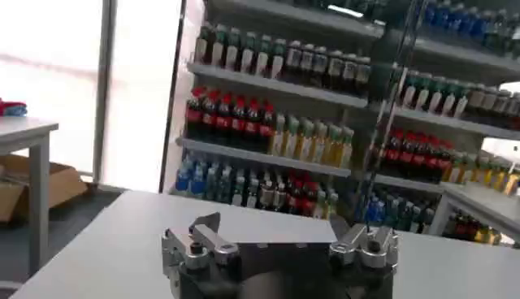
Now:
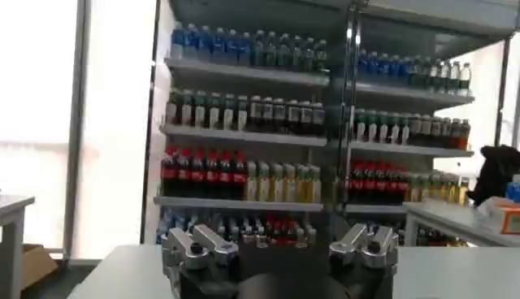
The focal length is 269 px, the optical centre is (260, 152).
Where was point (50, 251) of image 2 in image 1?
[81, 173]
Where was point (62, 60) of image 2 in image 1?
out of view
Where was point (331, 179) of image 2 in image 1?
[364, 145]
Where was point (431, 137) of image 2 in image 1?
[491, 114]
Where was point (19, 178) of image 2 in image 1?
[53, 101]
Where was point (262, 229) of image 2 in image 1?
[282, 186]
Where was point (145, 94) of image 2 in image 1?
[174, 25]
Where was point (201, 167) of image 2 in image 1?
[226, 114]
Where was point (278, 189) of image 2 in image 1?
[305, 148]
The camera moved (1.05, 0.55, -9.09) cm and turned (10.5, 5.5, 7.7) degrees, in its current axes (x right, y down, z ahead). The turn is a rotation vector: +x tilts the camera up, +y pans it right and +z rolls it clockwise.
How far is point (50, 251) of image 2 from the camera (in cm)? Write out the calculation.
In image 1: (81, 173)
Lens distortion: small
Corrected for the turn = (81, 173) rotated by (-10.5, -5.5, -7.7) degrees = (41, 256)
Disparity in x = 41 - 50 = -9 px, too small to triangulate
Depth by eye ~ 181.9 cm
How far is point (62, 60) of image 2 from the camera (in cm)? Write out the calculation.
In image 1: out of view, so can't triangulate
Depth by eye ~ 180.9 cm
